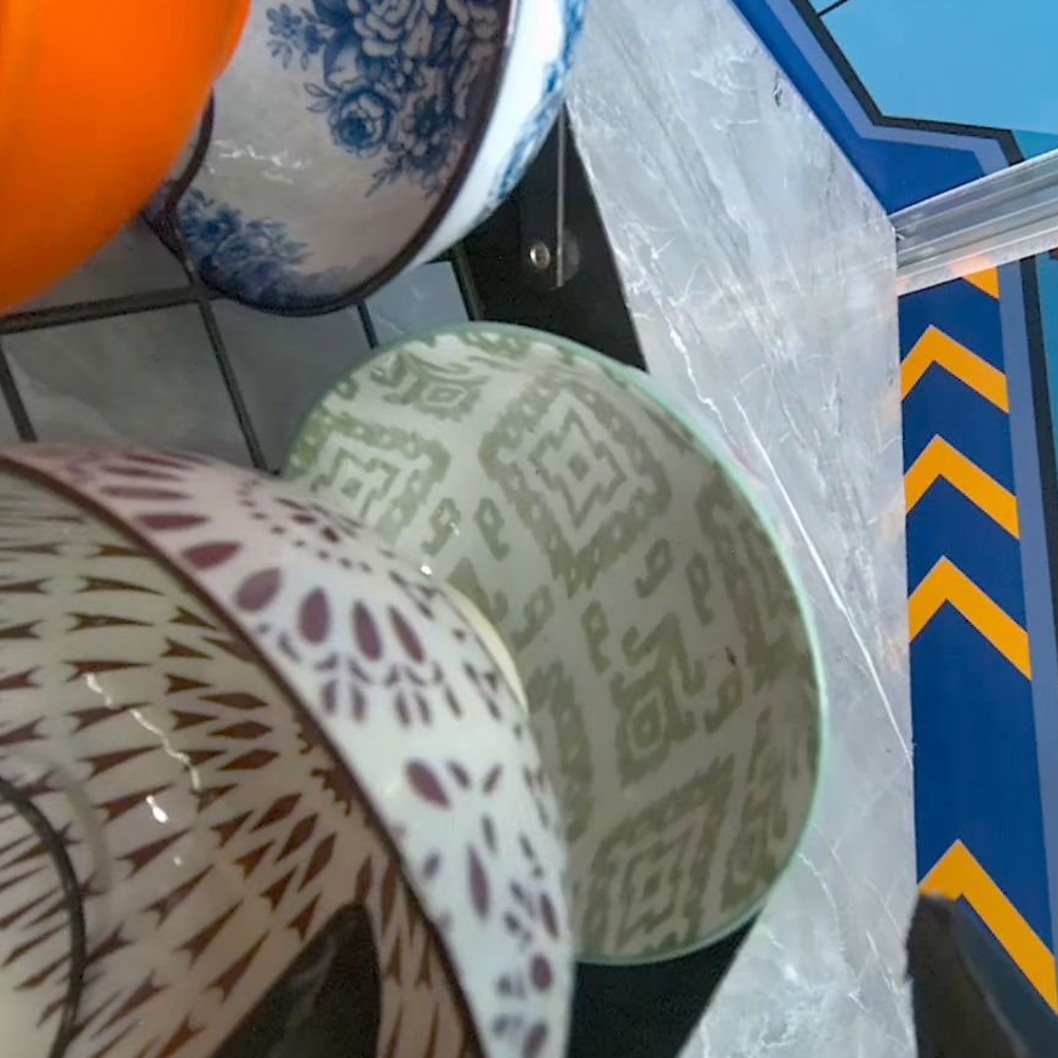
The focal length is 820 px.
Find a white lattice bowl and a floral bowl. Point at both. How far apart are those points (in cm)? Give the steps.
White lattice bowl: at (498, 445), depth: about 18.6 cm
Floral bowl: at (248, 707), depth: about 14.2 cm
Offset across the image: about 5.7 cm
Depth offset = 18.6 - 14.2 = 4.4 cm
Straight-line distance = sqrt(offset across the image^2 + depth offset^2) = sqrt(5.7^2 + 4.4^2) = 7.2 cm
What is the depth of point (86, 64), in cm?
7.8
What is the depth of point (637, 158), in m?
0.329
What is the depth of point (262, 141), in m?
0.178
